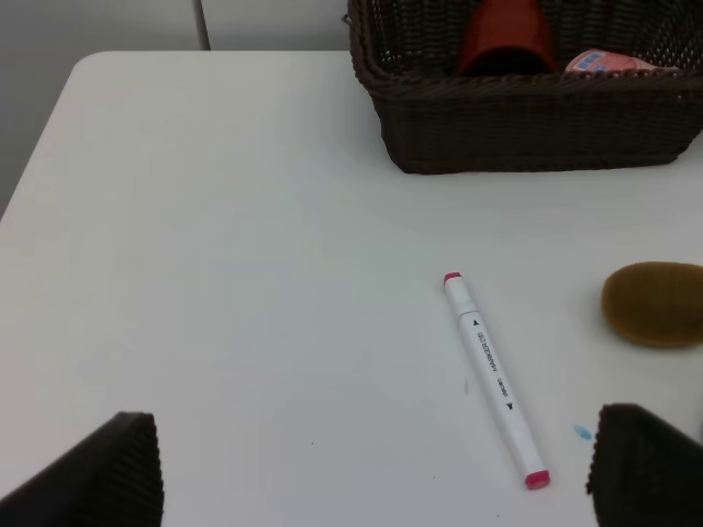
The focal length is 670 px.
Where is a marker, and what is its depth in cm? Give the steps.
Location: (493, 377)
Edges: (448, 275), (540, 488)
Apparent size = sqrt((540 - 448)**2 + (488 - 275)**2) = 232 px
Real size ~ 15.4 cm
Distance from the camera = focal length * real size / apparent size = 670 * 15.4 / 232 = 44.5 cm
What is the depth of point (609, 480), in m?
0.108
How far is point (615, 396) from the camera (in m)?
0.419
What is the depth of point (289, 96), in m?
0.619
